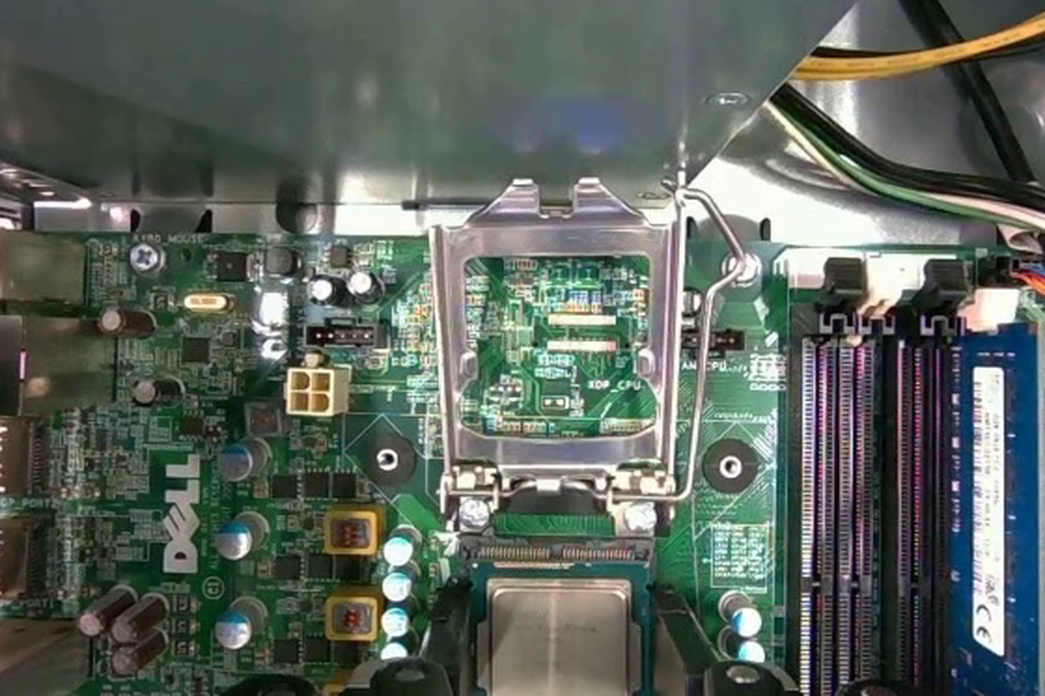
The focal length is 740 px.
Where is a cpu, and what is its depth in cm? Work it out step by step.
Pixel: (560, 657)
Endpoints: (489, 656), (629, 656)
Apparent size = 629 - 489 = 140 px
Actual size ≈ 2.9 cm
Distance from the camera = focal length × actual size / apparent size = 740 × 2.9 / 140 = 15.3 cm
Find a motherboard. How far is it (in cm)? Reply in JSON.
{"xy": [204, 357], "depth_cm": 16.6}
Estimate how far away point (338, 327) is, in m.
0.161
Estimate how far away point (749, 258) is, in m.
0.164
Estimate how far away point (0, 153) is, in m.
0.133
